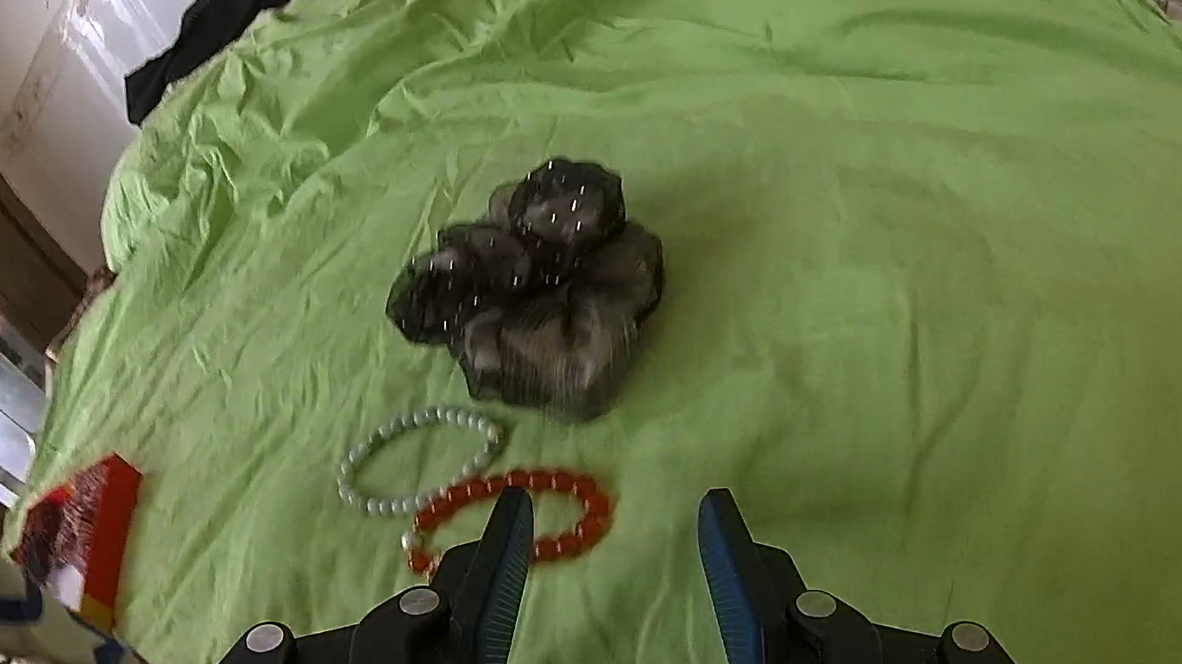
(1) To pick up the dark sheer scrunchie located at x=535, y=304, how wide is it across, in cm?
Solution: Just about 7.9 cm.
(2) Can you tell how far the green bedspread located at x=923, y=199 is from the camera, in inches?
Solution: It's 6.6 in away.
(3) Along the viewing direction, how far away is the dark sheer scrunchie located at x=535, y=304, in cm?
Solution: About 16.6 cm.
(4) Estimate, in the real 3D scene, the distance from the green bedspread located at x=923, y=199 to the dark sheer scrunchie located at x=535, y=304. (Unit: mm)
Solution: About 147 mm, straight-line.
